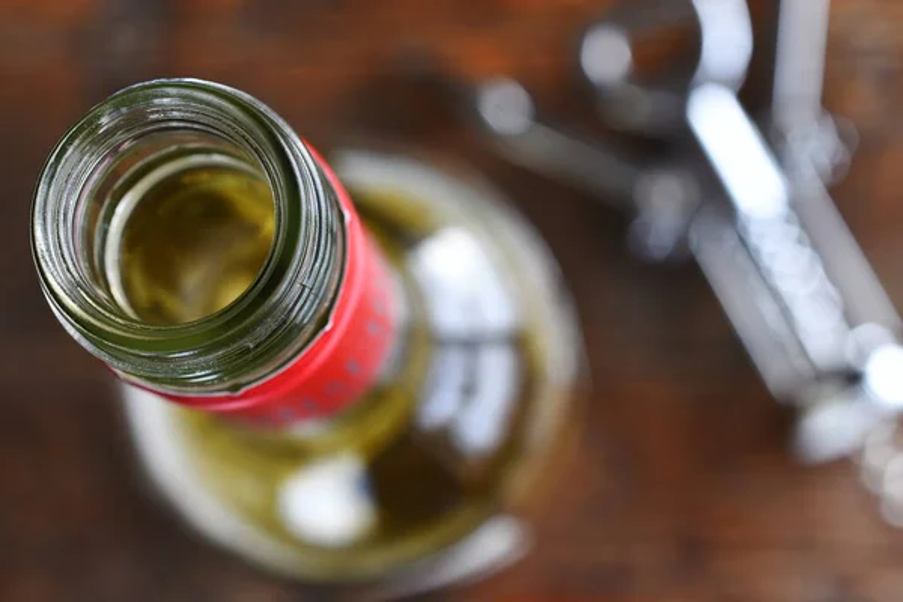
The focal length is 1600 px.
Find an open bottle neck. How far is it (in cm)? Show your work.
Pixel: (276, 297)
Endpoints: (65, 137), (363, 378)
Apparent span = √((363 - 65)² + (378 - 137)²) = 383 px
True span ≈ 3.6 cm
Depth = focal length · true span / apparent span = 1600 · 3.6 / 383 = 15.0 cm
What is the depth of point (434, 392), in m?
0.205
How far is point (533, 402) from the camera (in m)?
0.216
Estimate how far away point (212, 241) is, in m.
0.169
